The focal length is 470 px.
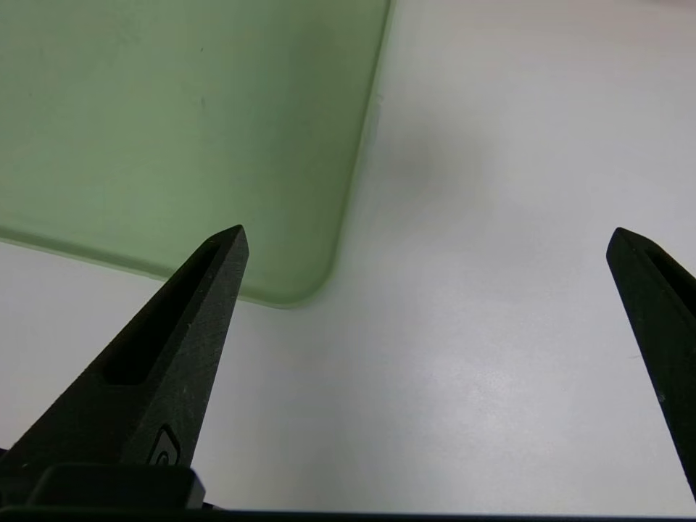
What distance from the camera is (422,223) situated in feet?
0.955

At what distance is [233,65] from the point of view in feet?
0.995

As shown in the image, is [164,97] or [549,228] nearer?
[549,228]

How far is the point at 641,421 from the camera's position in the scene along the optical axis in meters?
0.275

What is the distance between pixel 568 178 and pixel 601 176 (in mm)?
20

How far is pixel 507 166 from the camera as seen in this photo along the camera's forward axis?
0.283 meters

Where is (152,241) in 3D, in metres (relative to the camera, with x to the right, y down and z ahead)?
(-0.125, -0.012, 0.314)

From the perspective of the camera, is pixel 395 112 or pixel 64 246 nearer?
pixel 395 112

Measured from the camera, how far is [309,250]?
300 mm

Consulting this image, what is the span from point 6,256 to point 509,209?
0.332 metres

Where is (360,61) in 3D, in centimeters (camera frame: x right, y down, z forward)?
(0.8, -12.4, 29.2)

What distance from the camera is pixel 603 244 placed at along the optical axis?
276 millimetres

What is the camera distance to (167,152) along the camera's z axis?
31.1 cm

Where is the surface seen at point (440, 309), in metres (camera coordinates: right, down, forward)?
(0.058, 0.030, 0.291)

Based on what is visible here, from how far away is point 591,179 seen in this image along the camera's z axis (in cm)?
27.6

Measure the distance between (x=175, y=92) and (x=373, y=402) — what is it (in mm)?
234

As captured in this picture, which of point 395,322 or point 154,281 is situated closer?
point 395,322

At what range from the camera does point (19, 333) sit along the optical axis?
332 millimetres

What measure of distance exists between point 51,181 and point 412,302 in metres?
0.249

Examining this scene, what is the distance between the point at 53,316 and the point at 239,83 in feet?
0.650

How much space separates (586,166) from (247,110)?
21.4cm
